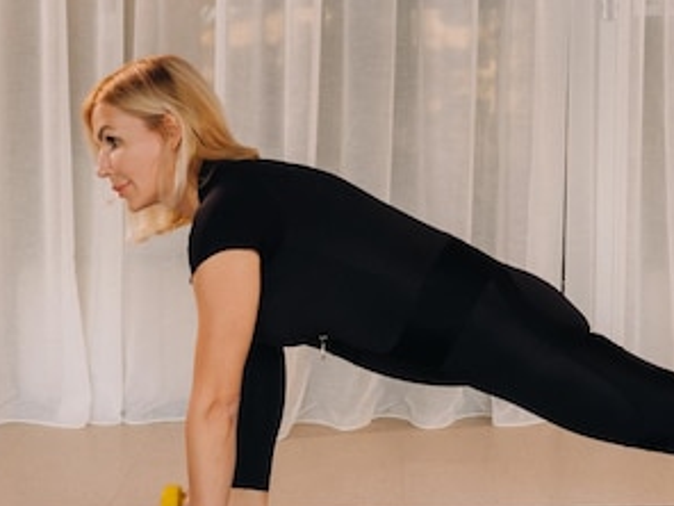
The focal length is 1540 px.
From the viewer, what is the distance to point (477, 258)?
2.60 metres

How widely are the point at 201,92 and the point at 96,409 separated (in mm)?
1465

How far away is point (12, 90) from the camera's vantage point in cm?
377

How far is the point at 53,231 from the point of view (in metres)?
3.77

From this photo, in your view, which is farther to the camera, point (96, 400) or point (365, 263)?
point (96, 400)

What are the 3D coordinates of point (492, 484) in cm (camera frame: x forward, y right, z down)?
(333, 34, 50)

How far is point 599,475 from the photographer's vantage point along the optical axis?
339 centimetres

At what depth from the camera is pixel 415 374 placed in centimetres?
262

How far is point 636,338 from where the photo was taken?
387 centimetres

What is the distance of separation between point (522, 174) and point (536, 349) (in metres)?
1.34

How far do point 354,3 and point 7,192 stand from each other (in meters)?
0.96

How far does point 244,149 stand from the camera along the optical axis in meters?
2.67

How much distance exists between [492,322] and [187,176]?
0.57m

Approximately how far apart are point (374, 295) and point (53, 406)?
60.1 inches

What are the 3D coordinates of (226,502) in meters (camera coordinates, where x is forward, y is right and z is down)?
(2.55, -0.18, 0.41)

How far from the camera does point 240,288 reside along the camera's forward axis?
2.46m

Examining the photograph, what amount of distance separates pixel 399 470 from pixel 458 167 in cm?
79

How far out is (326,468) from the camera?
3478mm

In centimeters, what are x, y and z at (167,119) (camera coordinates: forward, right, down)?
(256, -28, -22)

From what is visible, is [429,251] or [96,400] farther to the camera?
[96,400]

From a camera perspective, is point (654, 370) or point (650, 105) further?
point (650, 105)
